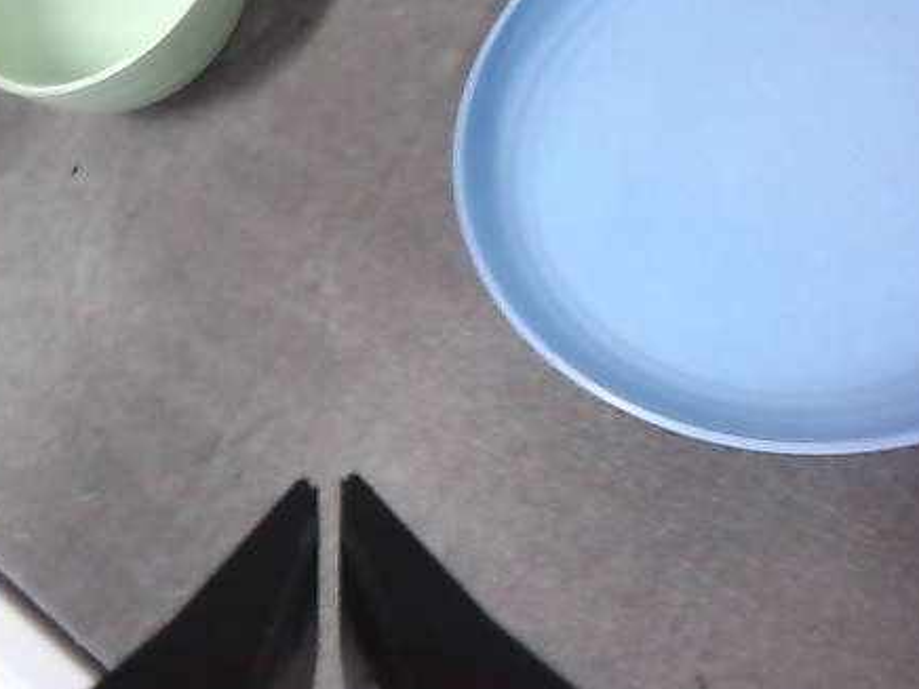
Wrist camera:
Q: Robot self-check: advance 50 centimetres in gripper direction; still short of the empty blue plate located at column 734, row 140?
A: no
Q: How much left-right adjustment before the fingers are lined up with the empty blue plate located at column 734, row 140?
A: right: 5.3 inches
